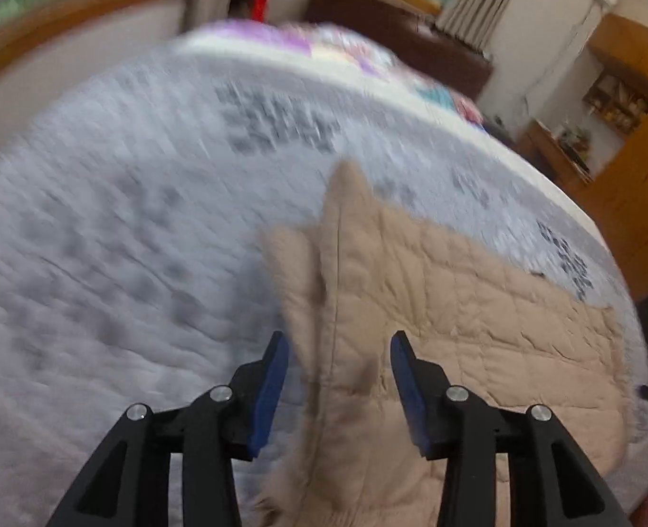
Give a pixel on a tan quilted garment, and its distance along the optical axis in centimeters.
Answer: (457,313), 19.8 centimeters
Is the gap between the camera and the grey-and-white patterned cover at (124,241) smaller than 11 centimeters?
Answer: Nope
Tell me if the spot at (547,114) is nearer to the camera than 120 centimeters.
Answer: Nope
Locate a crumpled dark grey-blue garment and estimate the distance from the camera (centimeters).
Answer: No crumpled dark grey-blue garment in view, so I can't say.
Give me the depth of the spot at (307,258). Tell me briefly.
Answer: Close to 16.5 centimeters.
